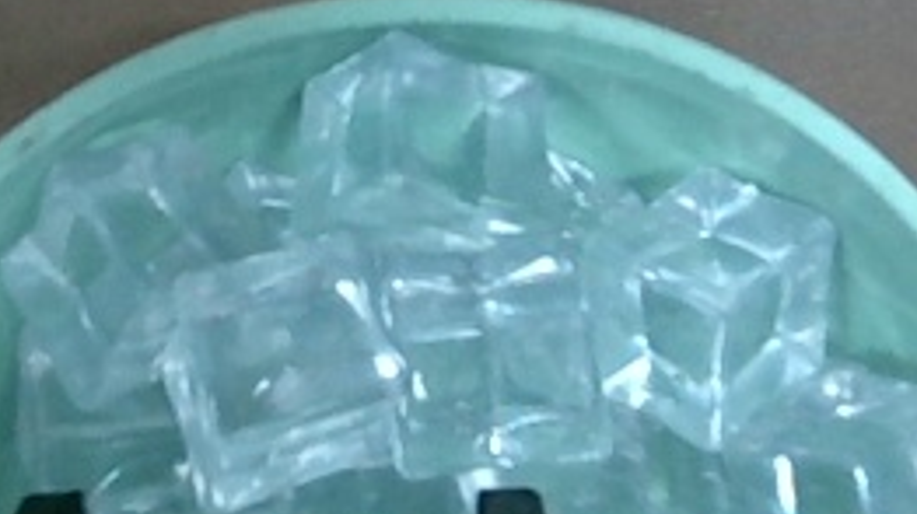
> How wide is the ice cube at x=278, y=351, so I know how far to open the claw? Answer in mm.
26
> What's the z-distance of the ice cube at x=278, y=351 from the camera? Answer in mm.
155
